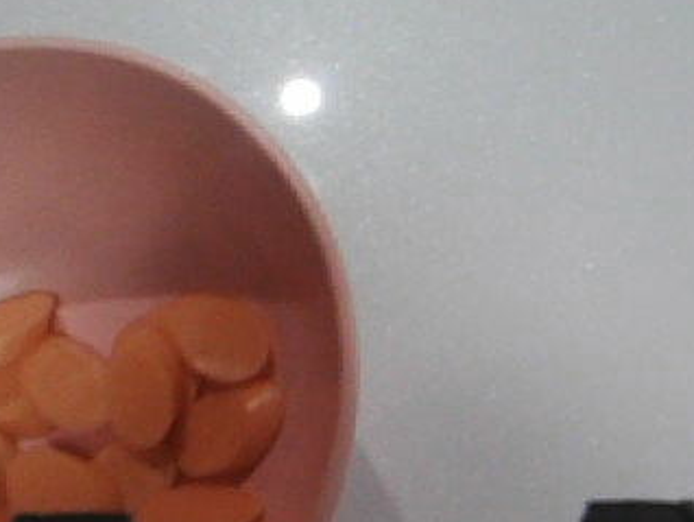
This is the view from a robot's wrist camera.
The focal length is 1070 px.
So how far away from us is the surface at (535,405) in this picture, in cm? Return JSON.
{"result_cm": 23.4}
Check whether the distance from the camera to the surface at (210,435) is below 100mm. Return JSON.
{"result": false}
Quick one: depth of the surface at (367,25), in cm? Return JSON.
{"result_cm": 27.4}
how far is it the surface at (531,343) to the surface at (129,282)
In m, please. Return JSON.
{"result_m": 0.090}
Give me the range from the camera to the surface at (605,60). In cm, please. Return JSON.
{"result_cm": 26.6}
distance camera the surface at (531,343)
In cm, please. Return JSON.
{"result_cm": 23.9}
